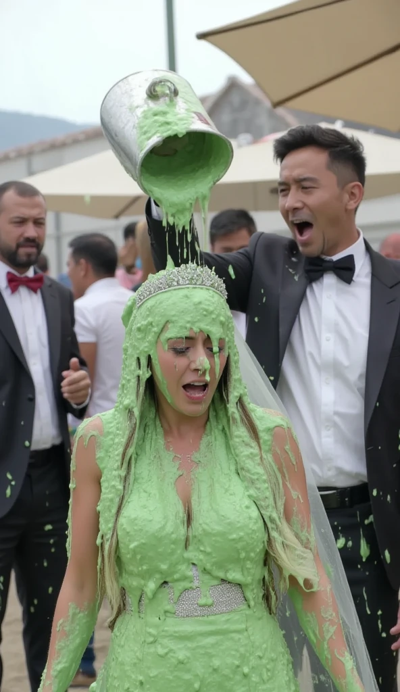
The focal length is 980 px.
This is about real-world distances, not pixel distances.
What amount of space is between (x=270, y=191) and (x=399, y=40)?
13.2 feet

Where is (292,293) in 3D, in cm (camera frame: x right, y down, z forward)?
(33, -19, 348)

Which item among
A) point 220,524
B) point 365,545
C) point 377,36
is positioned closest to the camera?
point 220,524

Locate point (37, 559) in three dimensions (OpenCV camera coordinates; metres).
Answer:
(-0.73, 0.96, 4.41)

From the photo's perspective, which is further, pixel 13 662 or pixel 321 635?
pixel 13 662

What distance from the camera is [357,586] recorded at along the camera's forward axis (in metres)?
3.37

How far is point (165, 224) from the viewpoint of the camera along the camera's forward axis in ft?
8.84

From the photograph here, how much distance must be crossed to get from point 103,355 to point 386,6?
2410 millimetres

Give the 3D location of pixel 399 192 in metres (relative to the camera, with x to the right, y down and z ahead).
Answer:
(1.67, -1.28, 8.15)

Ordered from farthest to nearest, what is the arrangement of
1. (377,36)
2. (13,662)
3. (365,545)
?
(13,662), (377,36), (365,545)

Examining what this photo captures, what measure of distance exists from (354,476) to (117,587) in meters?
1.17

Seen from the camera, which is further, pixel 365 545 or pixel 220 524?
pixel 365 545

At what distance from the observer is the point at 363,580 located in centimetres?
336

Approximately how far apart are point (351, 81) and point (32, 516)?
2785 millimetres

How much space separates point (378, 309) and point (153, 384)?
1.14m

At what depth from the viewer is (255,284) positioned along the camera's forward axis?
3.59 m

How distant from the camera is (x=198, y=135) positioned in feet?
8.82

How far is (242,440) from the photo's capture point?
251cm

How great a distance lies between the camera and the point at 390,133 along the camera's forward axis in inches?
597

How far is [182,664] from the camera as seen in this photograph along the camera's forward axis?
2.31 metres

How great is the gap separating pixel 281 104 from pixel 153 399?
301cm

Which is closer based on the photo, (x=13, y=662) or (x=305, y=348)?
(x=305, y=348)

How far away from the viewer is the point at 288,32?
4.68 m
